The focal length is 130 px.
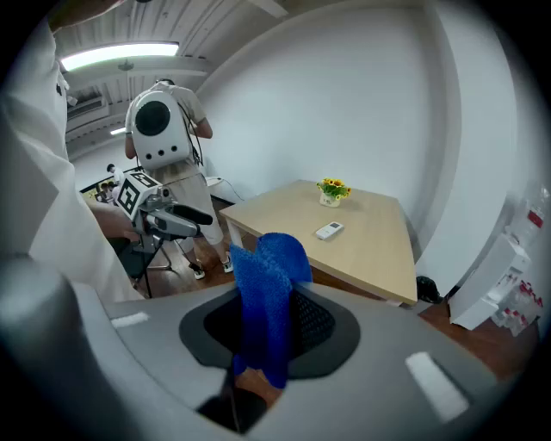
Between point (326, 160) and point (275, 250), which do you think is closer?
point (275, 250)

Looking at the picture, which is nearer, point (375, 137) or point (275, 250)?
point (275, 250)

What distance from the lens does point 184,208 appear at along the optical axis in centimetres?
26.8

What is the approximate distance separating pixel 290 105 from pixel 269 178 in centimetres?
95.3

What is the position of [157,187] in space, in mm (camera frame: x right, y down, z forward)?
(-255, -68, 223)

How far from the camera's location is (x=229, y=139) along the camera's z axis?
77.64 inches

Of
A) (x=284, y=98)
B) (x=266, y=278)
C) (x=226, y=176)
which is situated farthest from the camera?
(x=226, y=176)

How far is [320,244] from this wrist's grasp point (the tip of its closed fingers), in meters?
0.427

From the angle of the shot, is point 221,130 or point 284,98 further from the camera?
point 221,130

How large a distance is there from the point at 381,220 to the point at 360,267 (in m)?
0.415

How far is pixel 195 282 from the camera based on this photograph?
1146 millimetres

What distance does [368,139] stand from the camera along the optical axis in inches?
33.92

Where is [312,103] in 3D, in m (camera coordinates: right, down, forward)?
(0.359, -1.122, 1.004)

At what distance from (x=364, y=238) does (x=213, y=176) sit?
327.6cm

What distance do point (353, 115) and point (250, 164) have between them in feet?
4.928

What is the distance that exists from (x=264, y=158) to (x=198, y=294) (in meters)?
1.844

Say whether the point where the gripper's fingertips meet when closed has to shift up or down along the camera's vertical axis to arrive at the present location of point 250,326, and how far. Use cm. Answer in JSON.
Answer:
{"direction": "down", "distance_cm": 2.7}

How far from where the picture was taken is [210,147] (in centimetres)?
248.5

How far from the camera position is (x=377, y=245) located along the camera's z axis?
0.444 m

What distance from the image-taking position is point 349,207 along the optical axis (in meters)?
0.763

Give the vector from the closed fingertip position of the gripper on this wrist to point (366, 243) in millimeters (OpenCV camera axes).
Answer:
(377, 48, 356)

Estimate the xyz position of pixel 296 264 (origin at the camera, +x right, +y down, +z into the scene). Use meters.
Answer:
(0.019, 0.041, 0.110)

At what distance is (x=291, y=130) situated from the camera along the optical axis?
1275mm

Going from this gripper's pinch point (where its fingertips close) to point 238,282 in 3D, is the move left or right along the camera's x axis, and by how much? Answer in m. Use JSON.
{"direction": "left", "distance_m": 0.020}

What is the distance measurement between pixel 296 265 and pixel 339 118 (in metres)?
1.364

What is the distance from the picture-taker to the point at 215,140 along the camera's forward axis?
2256mm

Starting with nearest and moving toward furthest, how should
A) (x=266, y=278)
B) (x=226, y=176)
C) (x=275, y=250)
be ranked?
1. (x=266, y=278)
2. (x=275, y=250)
3. (x=226, y=176)
